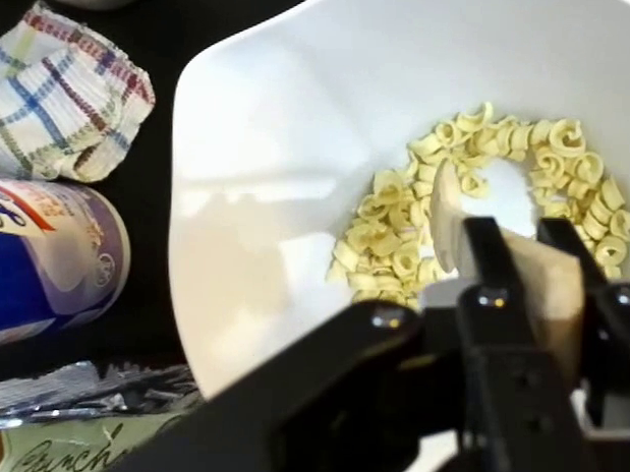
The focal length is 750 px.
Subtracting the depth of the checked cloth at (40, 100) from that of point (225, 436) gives -19.7 inches.
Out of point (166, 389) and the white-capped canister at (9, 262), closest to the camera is the white-capped canister at (9, 262).
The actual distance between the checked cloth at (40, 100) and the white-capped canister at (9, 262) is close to 7.2 inches.
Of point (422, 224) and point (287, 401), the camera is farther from point (422, 224).
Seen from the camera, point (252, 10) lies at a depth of 21.6 inches.
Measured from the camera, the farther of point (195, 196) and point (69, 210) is point (69, 210).
